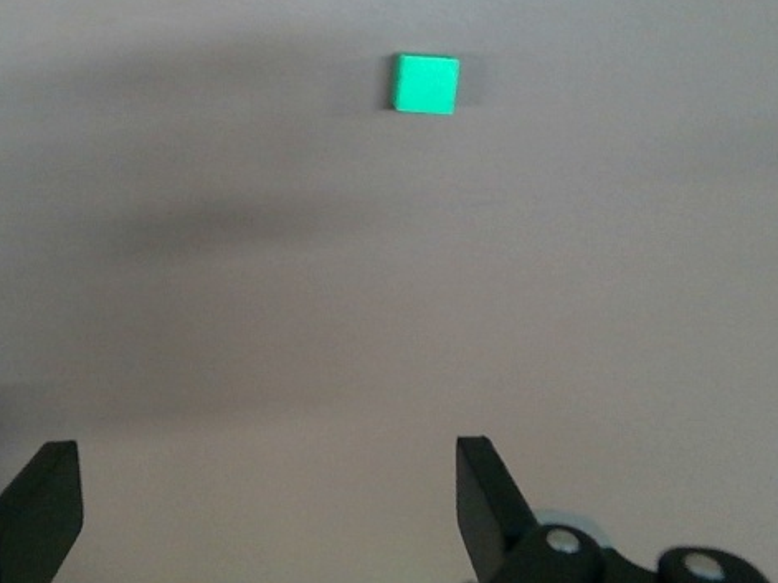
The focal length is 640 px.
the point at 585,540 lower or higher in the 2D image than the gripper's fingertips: lower
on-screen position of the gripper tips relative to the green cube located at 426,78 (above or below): below
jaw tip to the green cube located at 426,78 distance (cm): 29.7
